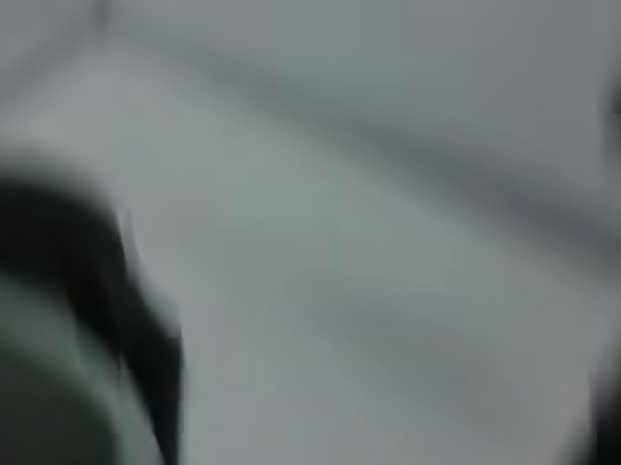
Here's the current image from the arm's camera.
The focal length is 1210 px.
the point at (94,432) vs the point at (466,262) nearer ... the point at (94,432)
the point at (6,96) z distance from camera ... 0.71 metres
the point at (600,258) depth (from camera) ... 0.76 metres
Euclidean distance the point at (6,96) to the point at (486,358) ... 0.31 metres
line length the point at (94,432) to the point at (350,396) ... 0.32 metres
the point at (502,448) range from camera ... 0.60 metres
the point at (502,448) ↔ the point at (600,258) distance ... 0.20 metres
